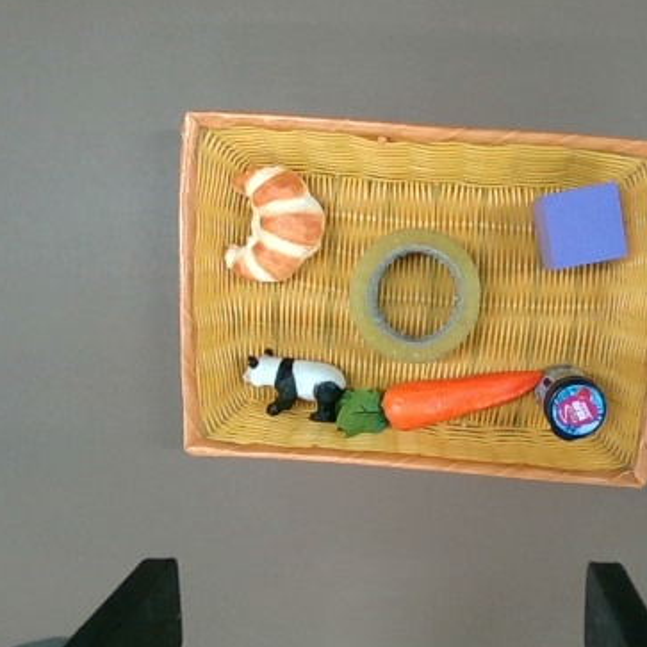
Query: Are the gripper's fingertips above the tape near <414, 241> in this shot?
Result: no
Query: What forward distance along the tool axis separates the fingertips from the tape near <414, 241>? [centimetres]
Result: 43.5
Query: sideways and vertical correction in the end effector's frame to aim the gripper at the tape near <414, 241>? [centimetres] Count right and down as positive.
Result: (-0.1, -11.1)
